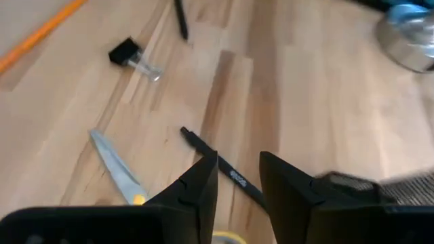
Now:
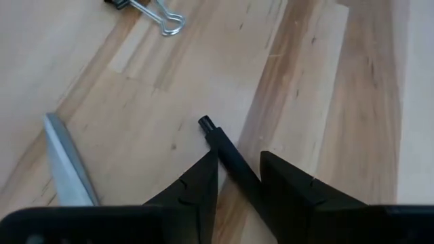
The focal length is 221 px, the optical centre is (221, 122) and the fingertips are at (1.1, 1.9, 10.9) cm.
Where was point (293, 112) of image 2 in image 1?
[226, 117]
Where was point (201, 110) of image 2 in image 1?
[178, 122]
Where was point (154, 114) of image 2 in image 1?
[152, 126]
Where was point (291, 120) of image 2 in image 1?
[225, 121]
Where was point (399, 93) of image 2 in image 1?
[279, 101]
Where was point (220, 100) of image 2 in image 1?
[187, 115]
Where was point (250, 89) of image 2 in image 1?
[203, 107]
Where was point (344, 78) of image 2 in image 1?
[253, 96]
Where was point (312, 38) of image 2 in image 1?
[234, 76]
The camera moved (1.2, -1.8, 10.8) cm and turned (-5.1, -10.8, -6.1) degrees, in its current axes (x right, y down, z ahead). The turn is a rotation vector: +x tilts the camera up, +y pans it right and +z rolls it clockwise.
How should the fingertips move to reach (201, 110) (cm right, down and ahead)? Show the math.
Match in image 1: (178, 122)
Lens distortion: small
With the camera's turn undone = (178, 122) rotated by (5.1, 10.8, 6.1) degrees = (221, 100)
Parallax in x = 221 - 201 = 20 px
Pixels from centre = 221 - 221 = 0 px
Depth = (focal length * move right - pixels from centre * move ahead) / parallax = (221 * 1.2 - 0 * 10.8) / 20 = (265.2 - 0) / 20 = 265.2 / 20 = 13.3 cm
Right of the camera = (x - centre x) * depth / focal length = (201 - 221) * 13.3 / 221 = -1.2 cm
Down from the camera = (y - centre y) * depth / focal length = (110 - 122) * 13.3 / 221 = -0.7 cm
Offset = (right, down, depth) - fingertips = (-1.2, -0.7, 13.3) - (1.1, 1.9, 10.9) = (-2.3, -2.6, 2.4) cm
Between the fingers? no
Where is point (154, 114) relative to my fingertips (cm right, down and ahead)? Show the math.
Match in image 1: (152, 126)
Lens distortion: small
With the camera's turn undone = (152, 126) rotated by (5.1, 10.8, 6.1) degrees = (196, 102)
Parallax in x = 196 - 154 = 42 px
Pixels from centre = 196 - 221 = -25 px
Depth = (focal length * move right - pixels from centre * move ahead) / parallax = (221 * 1.2 - (-25) * 10.8) / 42 = (265.2 - (-270)) / 42 = 535.2 / 42 = 12.7 cm
Right of the camera = (x - centre x) * depth / focal length = (154 - 221) * 12.7 / 221 = -3.9 cm
Down from the camera = (y - centre y) * depth / focal length = (114 - 122) * 12.7 / 221 = -0.5 cm
Offset = (right, down, depth) - fingertips = (-3.9, -0.5, 12.7) - (1.1, 1.9, 10.9) = (-5.0, -2.4, 1.8) cm
Between the fingers? no
